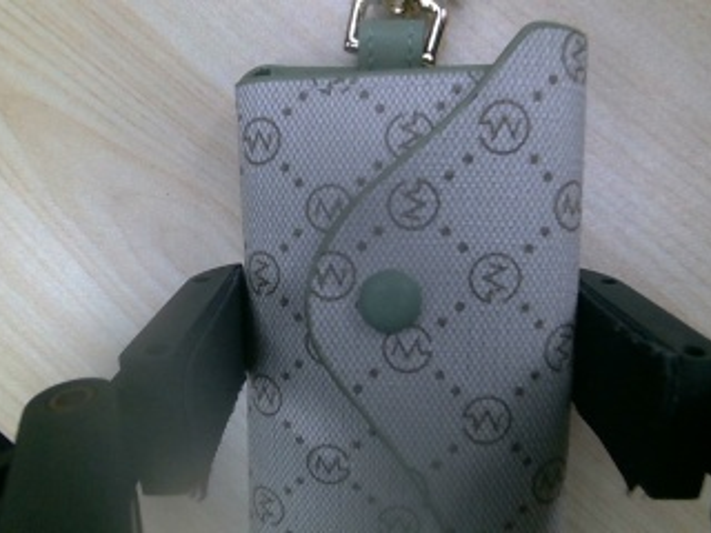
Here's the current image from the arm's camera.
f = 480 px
Behind pixel (545, 138), at a greater camera distance, sits pixel (12, 74), by 3.7 cm.
Relative to pixel (183, 349), the shiny metal clasp near (436, 32) is further back by 2.6 cm.
From the look of it, pixel (254, 41) is 10.6 cm from the camera.
Along the camera's viewing axis, pixel (154, 278) is 11.7 cm out.
A straight line from pixel (12, 74) to the shiny metal clasp near (436, 32) would be 10.1 cm long.
The distance between the lens and pixel (303, 32) is 10.4 cm.
The segment joining pixel (254, 41) and pixel (183, 349) has a length of 7.3 cm.
